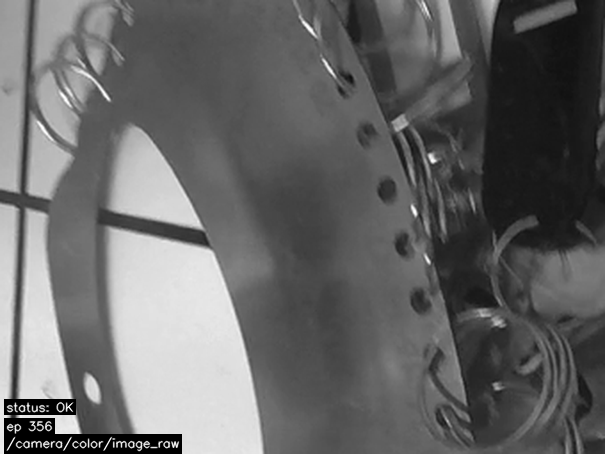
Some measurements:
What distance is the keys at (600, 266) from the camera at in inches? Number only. 4.1
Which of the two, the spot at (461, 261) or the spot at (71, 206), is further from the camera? spot at (71, 206)
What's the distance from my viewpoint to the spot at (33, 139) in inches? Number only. 7.7
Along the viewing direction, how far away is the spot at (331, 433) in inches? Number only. 5.1
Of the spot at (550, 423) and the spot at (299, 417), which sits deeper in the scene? spot at (299, 417)
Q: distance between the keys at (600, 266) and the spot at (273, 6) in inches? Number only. 2.9
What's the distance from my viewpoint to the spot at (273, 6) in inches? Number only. 5.2
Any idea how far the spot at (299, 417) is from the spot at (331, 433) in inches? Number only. 0.3
